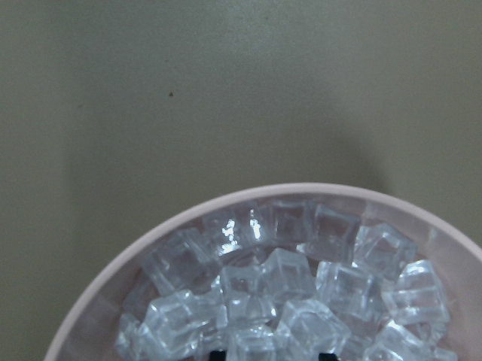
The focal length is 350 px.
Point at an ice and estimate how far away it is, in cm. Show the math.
Pixel: (384, 251)
Opposite edges: (356, 238), (410, 261)
Size in pixels = sqrt((410 - 356)^2 + (261 - 238)^2) = 59 px
Real size: about 2.9 cm
Distance from the camera = focal length * real size / size in pixels = 350 * 2.9 / 59 = 17.2 cm
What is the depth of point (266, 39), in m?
0.214
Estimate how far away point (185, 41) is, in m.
0.211
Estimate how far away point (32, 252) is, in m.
0.215
